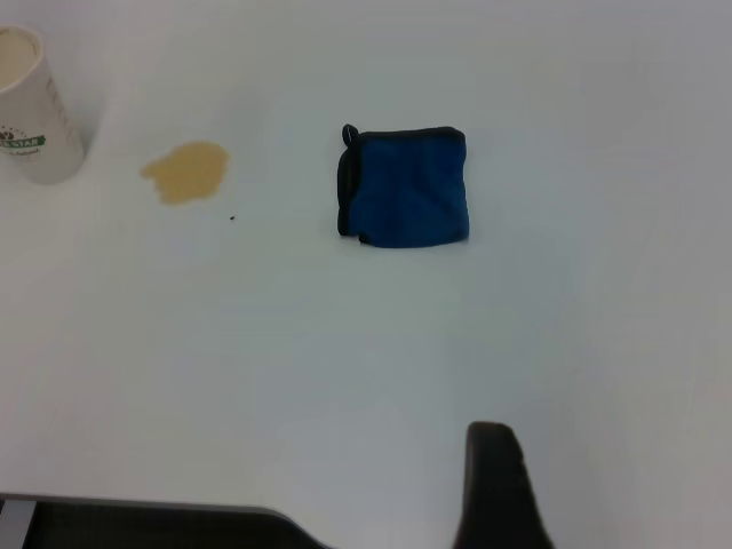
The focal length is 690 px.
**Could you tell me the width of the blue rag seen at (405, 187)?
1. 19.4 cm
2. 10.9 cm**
2

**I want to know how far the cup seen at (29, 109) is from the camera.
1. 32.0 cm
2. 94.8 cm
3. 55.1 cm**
3

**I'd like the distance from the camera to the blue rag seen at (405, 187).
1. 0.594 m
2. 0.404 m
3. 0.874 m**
1

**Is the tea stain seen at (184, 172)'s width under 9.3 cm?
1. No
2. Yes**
2

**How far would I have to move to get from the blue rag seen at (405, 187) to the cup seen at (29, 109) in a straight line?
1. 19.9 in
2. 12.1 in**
2

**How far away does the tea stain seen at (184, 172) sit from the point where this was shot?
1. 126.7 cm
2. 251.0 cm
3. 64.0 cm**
3

